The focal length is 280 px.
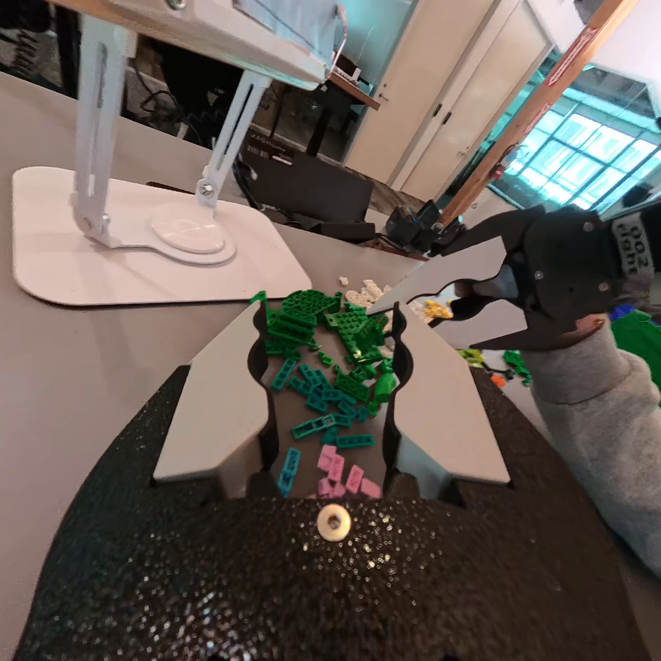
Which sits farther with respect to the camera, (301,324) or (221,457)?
(301,324)

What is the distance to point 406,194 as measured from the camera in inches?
189.33

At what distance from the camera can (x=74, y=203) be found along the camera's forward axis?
0.189 meters

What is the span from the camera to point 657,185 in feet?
14.524

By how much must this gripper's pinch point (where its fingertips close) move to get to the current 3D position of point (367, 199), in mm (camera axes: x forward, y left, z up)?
(400, -73, 245)

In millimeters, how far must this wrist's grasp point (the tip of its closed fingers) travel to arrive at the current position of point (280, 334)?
86

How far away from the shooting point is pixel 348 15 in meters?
2.897

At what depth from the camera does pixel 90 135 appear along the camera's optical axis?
15.9 centimetres

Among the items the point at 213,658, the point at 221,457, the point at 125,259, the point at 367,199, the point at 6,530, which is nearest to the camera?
the point at 213,658

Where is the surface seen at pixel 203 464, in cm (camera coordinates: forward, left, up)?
(6.2, 2.9, -3.0)

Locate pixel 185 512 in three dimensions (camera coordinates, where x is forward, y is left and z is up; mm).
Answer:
(54, 28, -36)

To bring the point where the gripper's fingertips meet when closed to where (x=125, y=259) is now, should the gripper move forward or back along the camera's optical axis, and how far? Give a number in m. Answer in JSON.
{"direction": "forward", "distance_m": 0.064}

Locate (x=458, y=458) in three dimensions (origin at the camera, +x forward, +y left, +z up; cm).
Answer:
(6.4, -3.0, -3.0)

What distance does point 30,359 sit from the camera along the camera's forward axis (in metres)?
0.148

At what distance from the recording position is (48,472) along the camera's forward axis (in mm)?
124

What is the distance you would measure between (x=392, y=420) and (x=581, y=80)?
6.289m

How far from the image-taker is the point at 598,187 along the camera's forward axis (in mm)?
4383

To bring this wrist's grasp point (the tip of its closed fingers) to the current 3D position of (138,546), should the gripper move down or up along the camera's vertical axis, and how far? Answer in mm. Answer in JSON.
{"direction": "down", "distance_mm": 54}

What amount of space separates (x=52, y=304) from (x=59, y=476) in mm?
106

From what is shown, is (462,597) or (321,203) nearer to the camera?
(462,597)

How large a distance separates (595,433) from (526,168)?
6237 mm

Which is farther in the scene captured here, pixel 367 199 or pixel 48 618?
pixel 367 199

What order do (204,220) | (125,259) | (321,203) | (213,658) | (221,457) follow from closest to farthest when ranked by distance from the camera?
(213,658), (221,457), (125,259), (204,220), (321,203)

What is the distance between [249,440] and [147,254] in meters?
0.227

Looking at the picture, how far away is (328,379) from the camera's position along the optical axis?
0.781 feet

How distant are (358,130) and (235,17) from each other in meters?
4.261

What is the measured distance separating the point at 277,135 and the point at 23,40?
8.788ft
